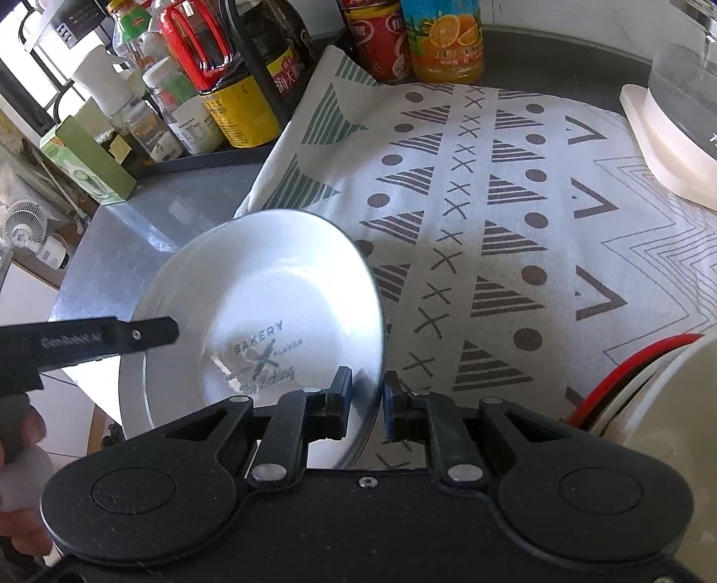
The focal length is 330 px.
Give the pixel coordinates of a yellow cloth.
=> Not in this picture
